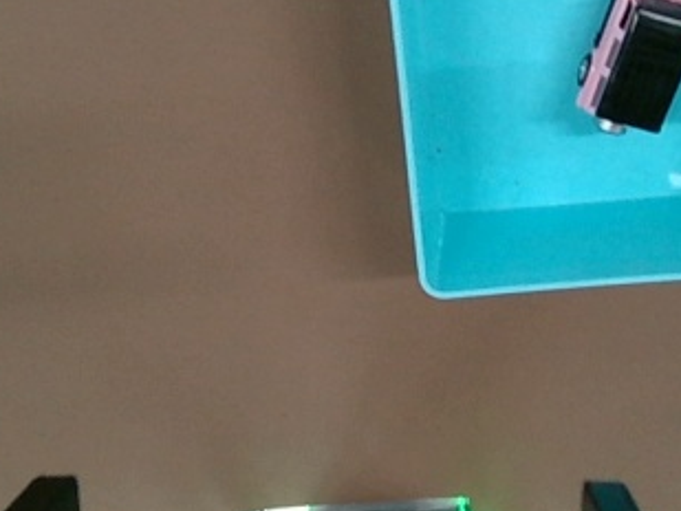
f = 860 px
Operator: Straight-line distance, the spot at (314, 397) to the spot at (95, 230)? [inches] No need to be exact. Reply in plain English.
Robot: About 8 in apart.
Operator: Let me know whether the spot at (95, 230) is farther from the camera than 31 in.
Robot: no
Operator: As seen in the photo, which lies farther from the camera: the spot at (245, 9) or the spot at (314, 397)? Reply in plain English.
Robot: Looks like the spot at (314, 397).
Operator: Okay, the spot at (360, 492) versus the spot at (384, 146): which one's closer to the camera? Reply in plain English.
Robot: That's the spot at (384, 146).
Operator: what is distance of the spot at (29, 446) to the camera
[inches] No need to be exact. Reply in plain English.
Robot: Around 27 in.
